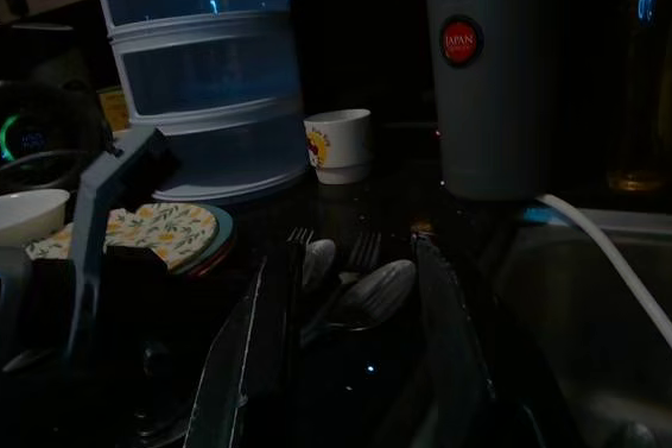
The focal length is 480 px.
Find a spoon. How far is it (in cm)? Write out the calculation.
Pixel: (373, 301)
Endpoints: (348, 291), (373, 327)
Apparent size = sqrt((373 - 348)**2 + (327 - 291)**2) = 44 px
Actual size ~ 2.9 cm
Depth = focal length * actual size / apparent size = 480 * 2.9 / 44 = 31.6 cm
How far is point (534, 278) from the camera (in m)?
0.43
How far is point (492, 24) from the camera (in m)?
0.43
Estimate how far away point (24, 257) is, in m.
0.23
